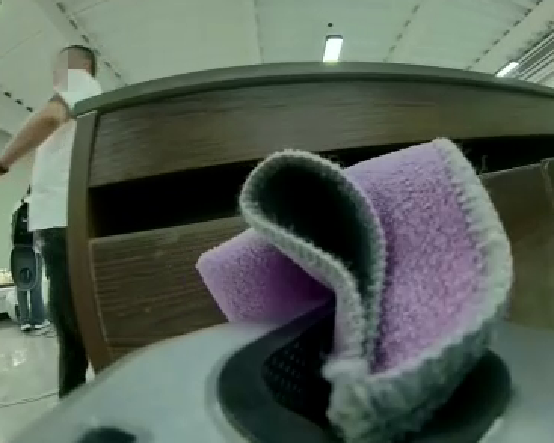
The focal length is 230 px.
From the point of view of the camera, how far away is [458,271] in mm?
64

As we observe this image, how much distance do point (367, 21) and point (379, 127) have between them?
3032 mm

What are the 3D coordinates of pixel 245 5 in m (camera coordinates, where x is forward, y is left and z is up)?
(1.629, 0.447, 1.952)

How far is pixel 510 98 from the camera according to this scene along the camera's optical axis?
0.120m

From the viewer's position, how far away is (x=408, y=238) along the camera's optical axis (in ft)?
0.241

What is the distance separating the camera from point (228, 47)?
239.2 cm

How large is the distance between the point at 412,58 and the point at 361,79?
3.847 meters

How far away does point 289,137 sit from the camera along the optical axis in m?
0.132

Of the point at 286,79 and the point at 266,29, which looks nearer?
the point at 286,79

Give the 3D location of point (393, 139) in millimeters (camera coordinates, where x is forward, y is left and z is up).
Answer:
(127, -73, 53)

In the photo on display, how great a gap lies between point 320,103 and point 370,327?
0.128 metres

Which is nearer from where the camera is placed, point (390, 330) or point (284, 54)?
point (390, 330)

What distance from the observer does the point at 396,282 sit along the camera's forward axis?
3.06 inches

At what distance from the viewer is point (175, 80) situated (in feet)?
0.448

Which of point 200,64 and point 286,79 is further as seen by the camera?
point 200,64

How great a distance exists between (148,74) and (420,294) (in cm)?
374.0

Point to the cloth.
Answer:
[388,259]

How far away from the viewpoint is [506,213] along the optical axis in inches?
4.70
